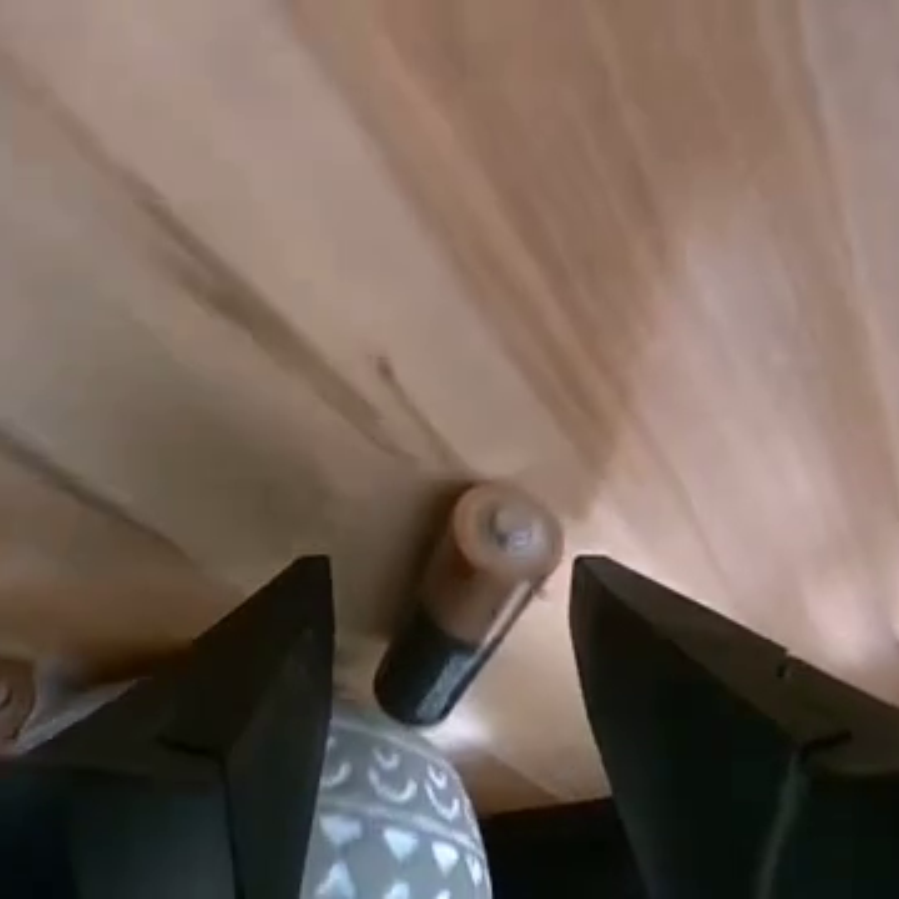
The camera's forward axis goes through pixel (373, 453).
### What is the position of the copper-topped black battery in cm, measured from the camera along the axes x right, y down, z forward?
(1.0, 2.0, 10.6)

